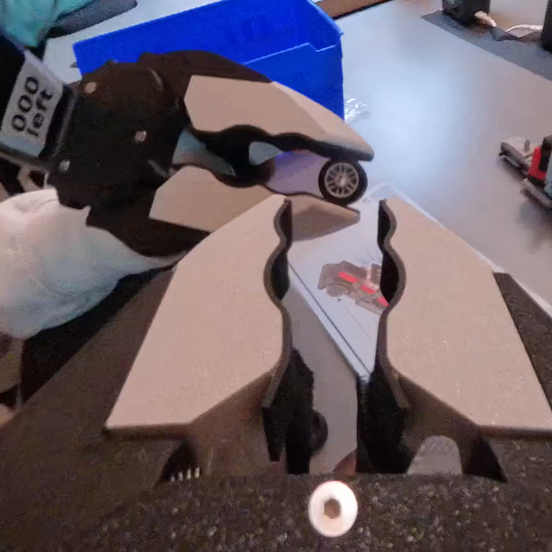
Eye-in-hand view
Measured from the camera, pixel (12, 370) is 44 centimeters away.
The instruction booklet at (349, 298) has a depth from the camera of 30 centimeters.
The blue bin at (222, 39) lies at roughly 52 centimeters from the camera.
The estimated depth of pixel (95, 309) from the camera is 34 centimeters.
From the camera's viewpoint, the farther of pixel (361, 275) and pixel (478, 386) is pixel (361, 275).
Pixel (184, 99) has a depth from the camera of 19 centimeters.
